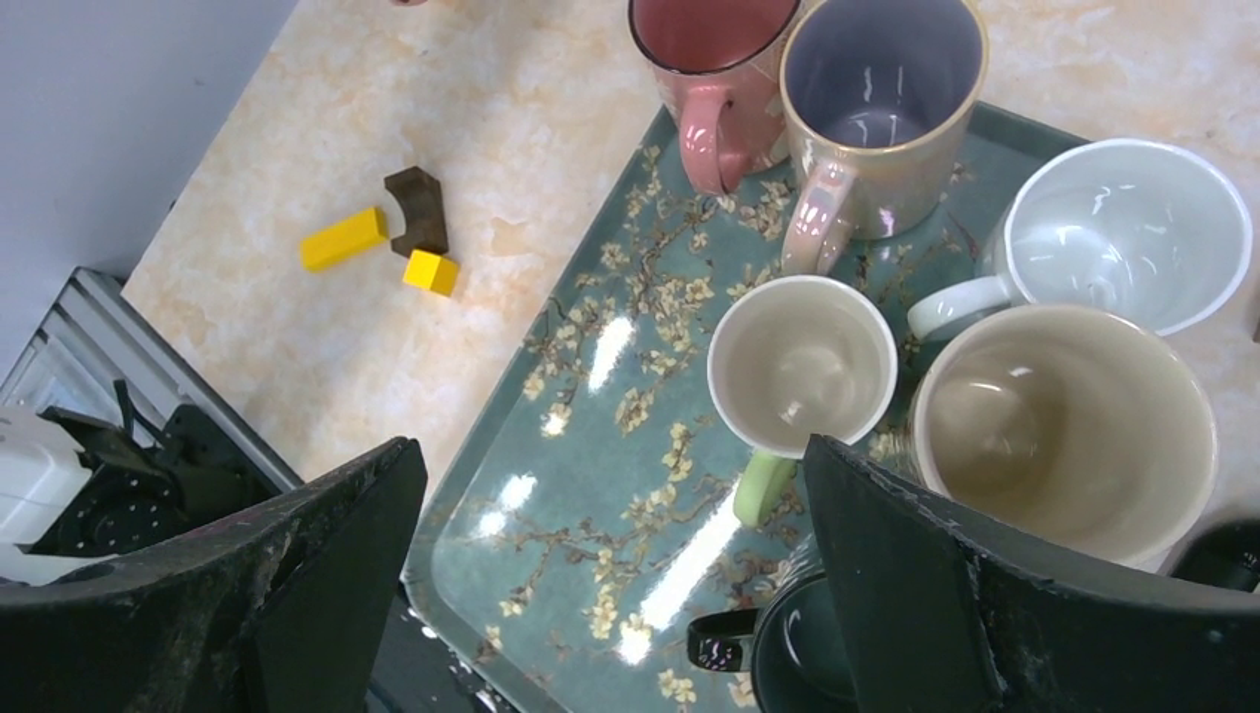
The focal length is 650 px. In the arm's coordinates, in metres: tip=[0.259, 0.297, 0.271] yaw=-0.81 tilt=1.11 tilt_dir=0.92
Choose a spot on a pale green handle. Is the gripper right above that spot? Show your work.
Pale green handle: pixel (767, 474)
Going straight down, the gripper lands at: (748, 483)
Error right in the image ≈ 0.020 m
Error up in the image ≈ 0.000 m
Image right, in the arm's axes = (cos(yaw), sin(yaw)) = (cos(-0.81), sin(-0.81)) = (0.689, -0.724)
Image up, in the arm's axes = (-sin(yaw), cos(yaw)) = (0.724, 0.689)
Move = error right × image right + error up × image up = 0.020 × (0.689, -0.724) + 0.000 × (0.724, 0.689) = (0.014, -0.014) m
New position = tip + move = (0.259, 0.297) + (0.014, -0.014) = (0.273, 0.283) m
Length of the move = √(0.014² + (-0.014)²) = 0.01980 m
Lined up (within 0.02 m)? 0.01980 < 0.02, so yes
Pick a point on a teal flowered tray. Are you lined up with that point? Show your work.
Teal flowered tray: pixel (580, 548)
Going straight down, the gripper lands at: (748, 483)
Error right in the image ≈ -0.108 m
Error up in the image ≈ -0.041 m
Image right, in the arm's axes = (cos(yaw), sin(yaw)) = (cos(-0.81), sin(-0.81)) = (0.689, -0.724)
Image up, in the arm's axes = (-sin(yaw), cos(yaw)) = (0.724, 0.689)
Move = error right × image right + error up × image up = -0.108 × (0.689, -0.724) + (-0.041) × (0.724, 0.689) = (-0.104, 0.050) m
New position = tip + move = (0.259, 0.297) + (-0.104, 0.050) = (0.155, 0.347) m
Length of the move = √((-0.104)² + 0.050²) = 0.115 m
Lined up (within 0.02 m)? 0.115 ≥ 0.02, so no
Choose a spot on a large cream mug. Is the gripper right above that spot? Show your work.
Large cream mug: pixel (1064, 424)
Going straight down, the gripper lands at: (748, 483)
Error right in the image ≈ 0.156 m
Error up in the image ≈ 0.025 m
Image right, in the arm's axes = (cos(yaw), sin(yaw)) = (cos(-0.81), sin(-0.81)) = (0.689, -0.724)
Image up, in the arm's axes = (-sin(yaw), cos(yaw)) = (0.724, 0.689)
Move = error right × image right + error up × image up = 0.156 × (0.689, -0.724) + 0.025 × (0.724, 0.689) = (0.126, -0.096) m
New position = tip + move = (0.259, 0.297) + (0.126, -0.096) = (0.385, 0.201) m
Length of the move = √(0.126² + (-0.096)²) = 0.158 m
Lined up (within 0.02 m)? 0.158 ≥ 0.02, so no
